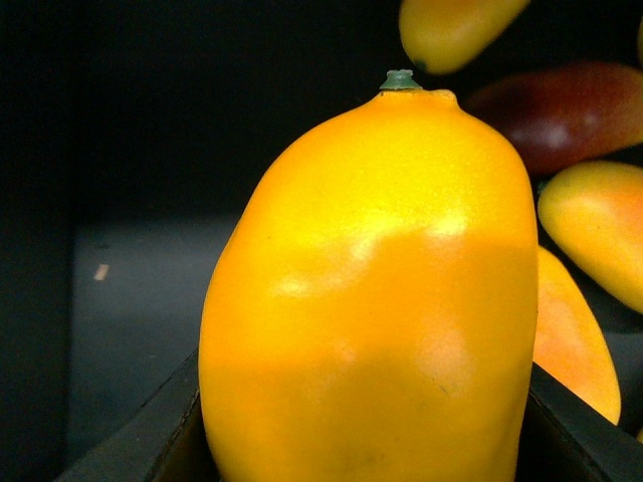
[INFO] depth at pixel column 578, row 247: 0.23 m.
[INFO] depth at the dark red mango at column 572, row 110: 0.25 m.
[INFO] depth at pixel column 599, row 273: 0.23 m.
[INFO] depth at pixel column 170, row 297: 0.29 m.
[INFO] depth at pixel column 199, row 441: 0.07 m.
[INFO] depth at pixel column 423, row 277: 0.06 m.
